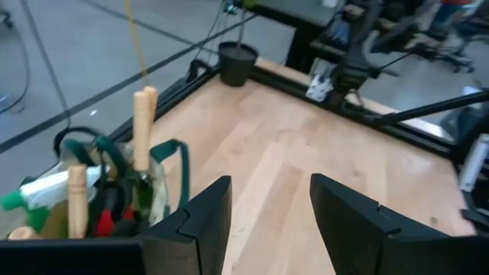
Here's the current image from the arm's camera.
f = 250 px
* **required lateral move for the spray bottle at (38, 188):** left
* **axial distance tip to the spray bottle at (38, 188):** 10.5 centimetres
